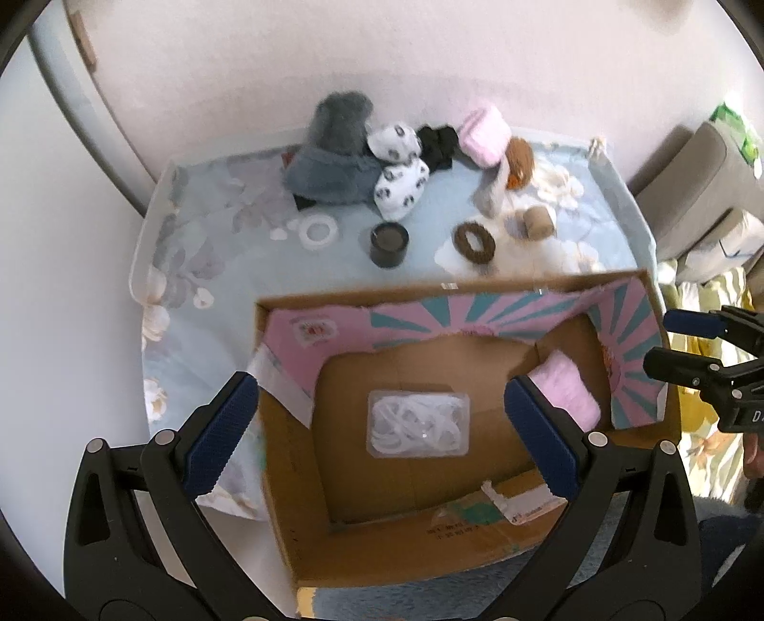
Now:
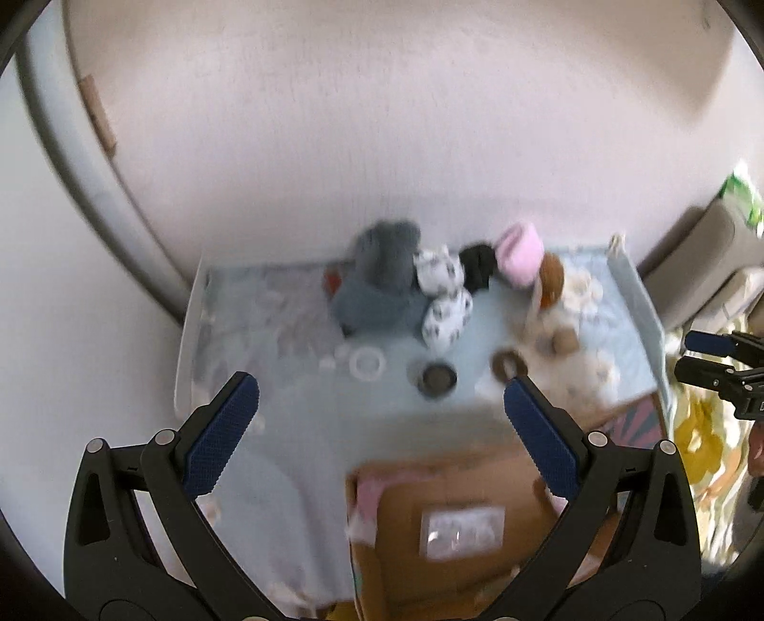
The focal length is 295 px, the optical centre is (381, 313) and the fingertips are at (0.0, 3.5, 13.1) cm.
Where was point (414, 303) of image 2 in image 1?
[365, 171]
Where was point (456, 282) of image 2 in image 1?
[408, 147]
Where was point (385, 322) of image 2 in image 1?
[337, 191]
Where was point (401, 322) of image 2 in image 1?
[353, 191]
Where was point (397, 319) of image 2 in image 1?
[349, 188]
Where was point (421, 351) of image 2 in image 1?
[374, 218]
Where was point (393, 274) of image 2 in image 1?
[342, 140]
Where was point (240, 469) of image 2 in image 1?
[185, 347]
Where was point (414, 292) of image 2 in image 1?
[365, 158]
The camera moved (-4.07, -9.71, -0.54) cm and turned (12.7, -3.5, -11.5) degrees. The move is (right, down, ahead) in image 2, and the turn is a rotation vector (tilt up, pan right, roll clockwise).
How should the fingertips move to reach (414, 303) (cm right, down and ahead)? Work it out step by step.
Match in image 1: (365, 171)
Lens distortion: too large to triangulate
Depth by eye ≈ 31.5 cm
Right of the camera = (x - centre x) * depth / focal length = (414 - 381) * 31.5 / 295 = 3.5 cm
Down from the camera = (y - centre y) * depth / focal length = (303 - 313) * 31.5 / 295 = -1.1 cm
Offset = (right, down, depth) - fingertips = (3.5, -1.1, 31.5) - (0.0, 3.5, 13.1) = (3.5, -4.6, 18.4) cm
Between the fingers? no
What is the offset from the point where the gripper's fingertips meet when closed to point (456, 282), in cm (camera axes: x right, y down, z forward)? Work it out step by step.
Match in image 1: (408, 147)
Lens distortion: too large to triangulate
Depth by eye ≈ 30.3 cm
Right of the camera ≈ 7.9 cm
Down from the camera ≈ -3.3 cm
Offset = (right, down, depth) - fingertips = (7.9, -3.3, 30.3) - (0.0, 3.5, 13.1) = (7.9, -6.8, 17.2) cm
Between the fingers? no
